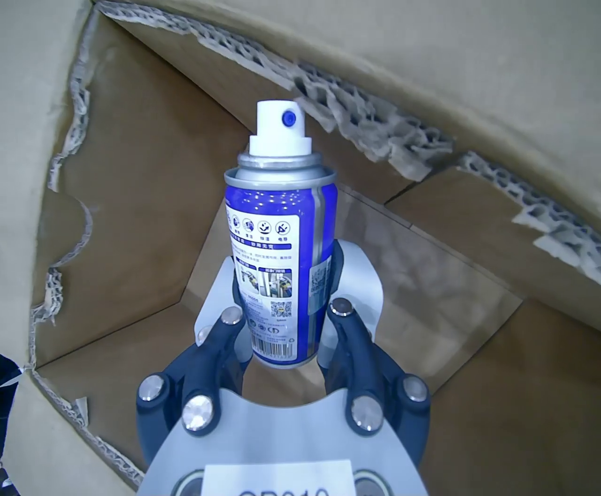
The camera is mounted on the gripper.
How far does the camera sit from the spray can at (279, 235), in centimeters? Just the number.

8

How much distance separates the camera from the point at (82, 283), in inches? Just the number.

6

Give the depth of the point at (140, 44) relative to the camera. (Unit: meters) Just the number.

0.10

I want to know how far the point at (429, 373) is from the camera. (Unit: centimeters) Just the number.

21

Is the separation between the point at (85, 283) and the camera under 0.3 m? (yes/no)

Yes

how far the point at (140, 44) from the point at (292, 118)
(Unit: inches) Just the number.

4

